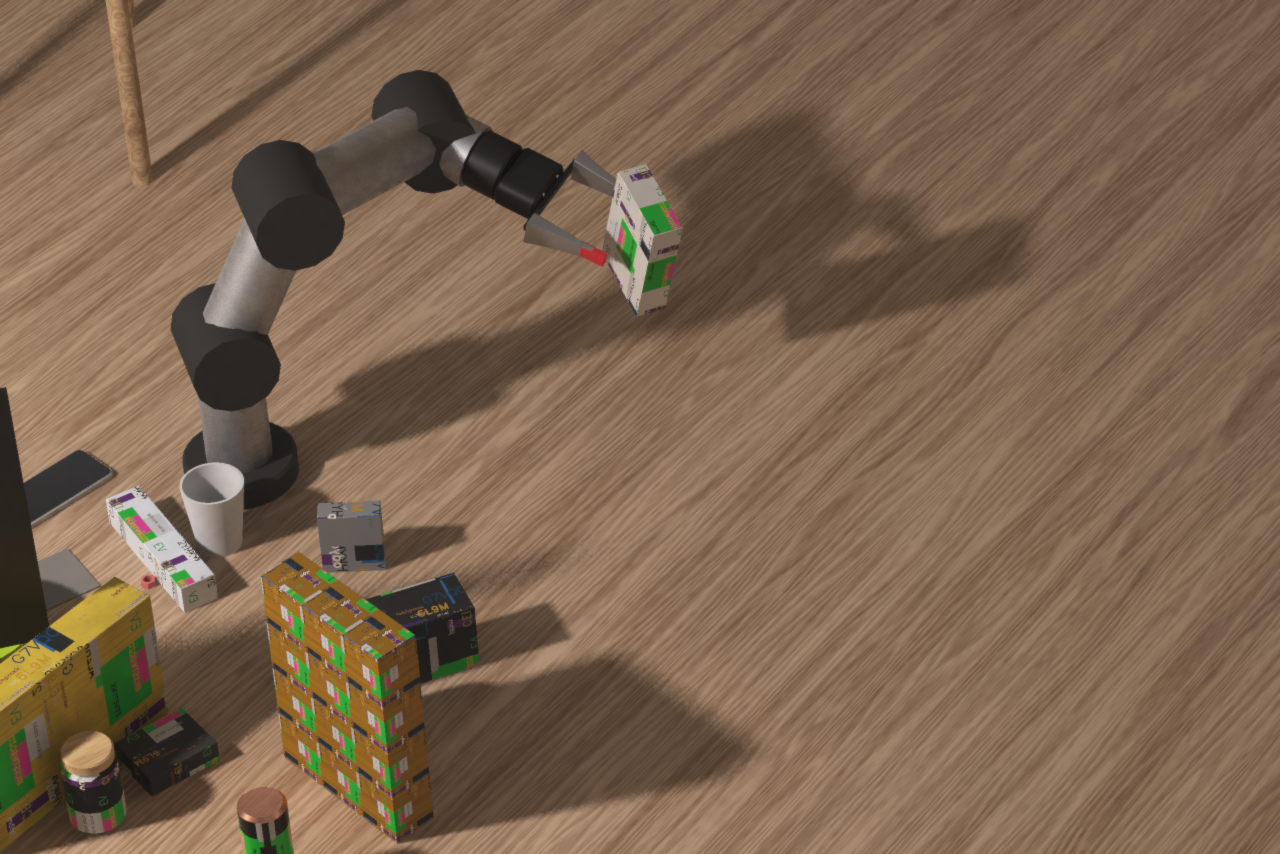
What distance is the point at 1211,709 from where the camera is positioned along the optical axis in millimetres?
4318

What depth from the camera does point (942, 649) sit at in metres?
4.409

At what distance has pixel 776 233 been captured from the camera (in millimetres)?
5027

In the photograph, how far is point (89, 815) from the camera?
420.5 cm

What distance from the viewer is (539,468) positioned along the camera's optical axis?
4680 mm

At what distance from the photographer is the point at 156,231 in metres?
5.079

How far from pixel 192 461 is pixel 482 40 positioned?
0.990 metres

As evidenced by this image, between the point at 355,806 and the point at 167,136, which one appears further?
the point at 167,136

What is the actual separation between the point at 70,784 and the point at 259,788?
23.5 cm

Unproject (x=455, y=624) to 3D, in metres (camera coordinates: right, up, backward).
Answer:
(-0.207, -0.222, -4.363)

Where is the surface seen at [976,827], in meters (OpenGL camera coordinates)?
(0.363, -0.432, -4.190)

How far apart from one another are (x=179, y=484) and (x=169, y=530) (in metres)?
0.059

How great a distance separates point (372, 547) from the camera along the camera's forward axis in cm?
452.4

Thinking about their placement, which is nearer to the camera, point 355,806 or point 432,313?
point 355,806

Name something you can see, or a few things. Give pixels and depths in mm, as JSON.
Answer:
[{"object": "box", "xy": [351, 536], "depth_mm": 4512}]

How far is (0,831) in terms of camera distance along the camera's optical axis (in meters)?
4.200

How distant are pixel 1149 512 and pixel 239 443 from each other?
107.9 cm
